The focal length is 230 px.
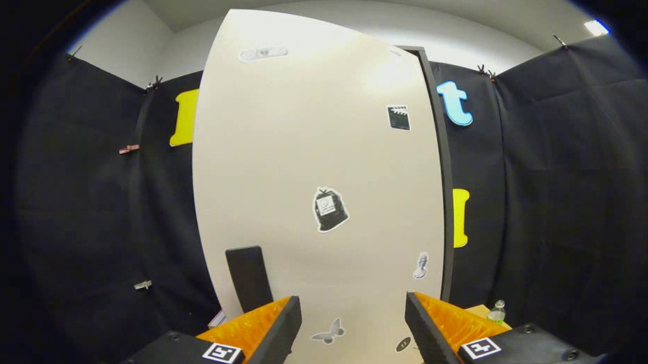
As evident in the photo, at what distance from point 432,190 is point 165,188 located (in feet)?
3.07

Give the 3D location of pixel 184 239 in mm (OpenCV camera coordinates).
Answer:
(-570, 244, 773)

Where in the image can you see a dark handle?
(248,279)

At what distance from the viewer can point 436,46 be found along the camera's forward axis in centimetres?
87.1

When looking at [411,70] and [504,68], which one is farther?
[504,68]

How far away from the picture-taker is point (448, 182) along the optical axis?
1.050 feet

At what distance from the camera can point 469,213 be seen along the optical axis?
32.25 inches

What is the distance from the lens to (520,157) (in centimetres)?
74.6

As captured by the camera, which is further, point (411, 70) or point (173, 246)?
point (173, 246)

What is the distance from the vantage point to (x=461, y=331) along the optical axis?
7.1cm

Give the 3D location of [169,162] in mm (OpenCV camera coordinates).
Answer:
(-632, -106, 782)

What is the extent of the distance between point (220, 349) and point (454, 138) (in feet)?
3.32

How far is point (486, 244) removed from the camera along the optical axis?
810mm

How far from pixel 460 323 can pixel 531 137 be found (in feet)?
3.49

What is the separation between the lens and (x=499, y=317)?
365mm

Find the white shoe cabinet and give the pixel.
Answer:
[317, 219]

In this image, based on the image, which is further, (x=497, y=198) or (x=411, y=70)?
(x=497, y=198)

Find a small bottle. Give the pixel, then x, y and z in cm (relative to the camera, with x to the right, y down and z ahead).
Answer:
(497, 311), at (45.7, 39.5, 38.3)

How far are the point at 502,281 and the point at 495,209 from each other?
16.81 inches

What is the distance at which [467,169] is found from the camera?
82.9 cm
